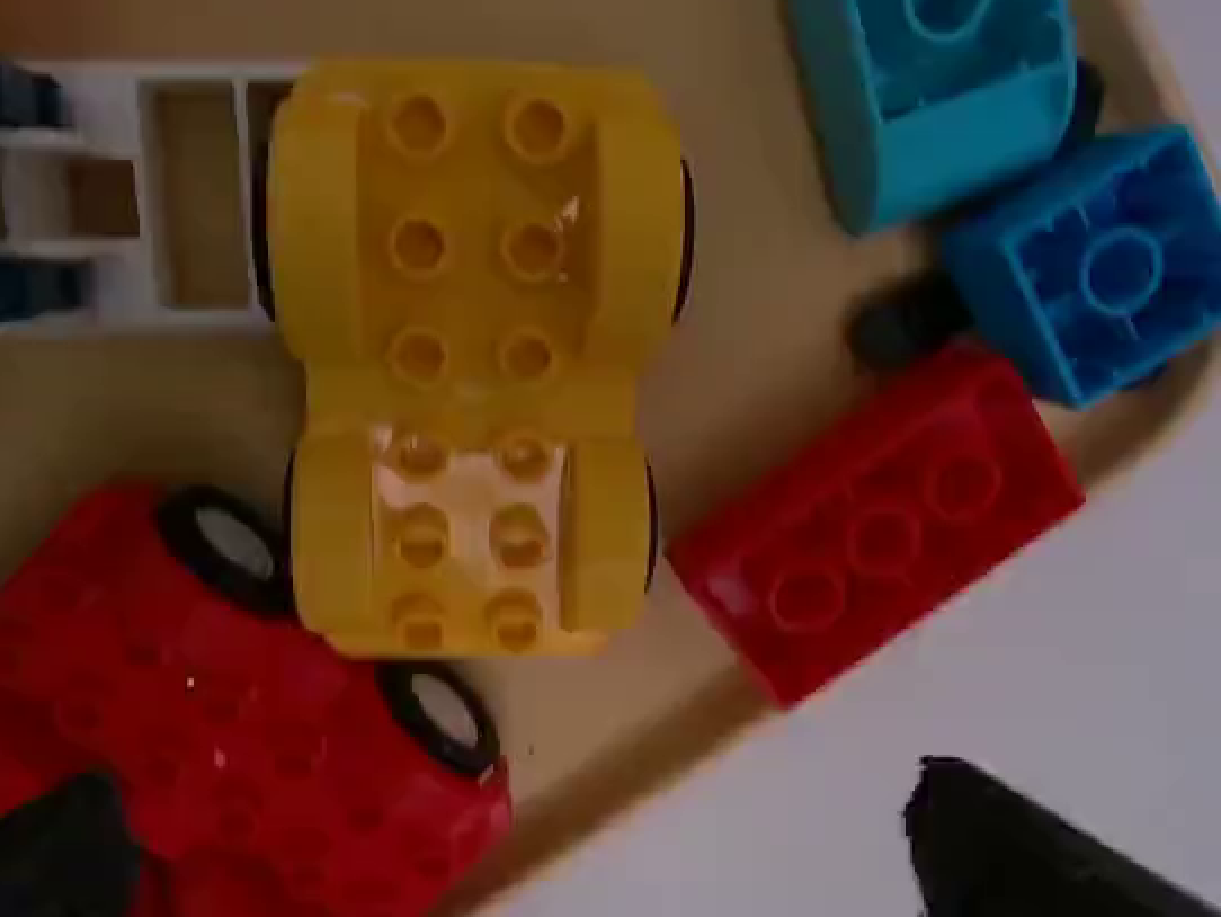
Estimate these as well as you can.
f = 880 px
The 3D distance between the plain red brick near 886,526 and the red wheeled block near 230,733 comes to 11.8 centimeters.
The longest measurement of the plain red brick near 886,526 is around 6.5 centimeters.
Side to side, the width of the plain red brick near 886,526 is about 3.8 centimeters.
